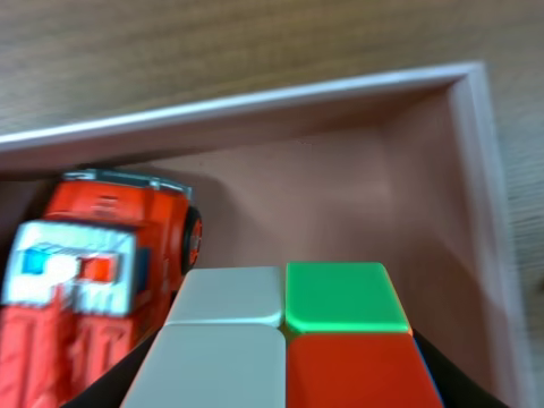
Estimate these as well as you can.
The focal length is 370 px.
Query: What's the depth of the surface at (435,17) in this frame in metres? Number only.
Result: 0.198
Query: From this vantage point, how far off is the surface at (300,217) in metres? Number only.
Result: 0.197
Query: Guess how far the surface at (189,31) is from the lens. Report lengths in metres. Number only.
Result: 0.196
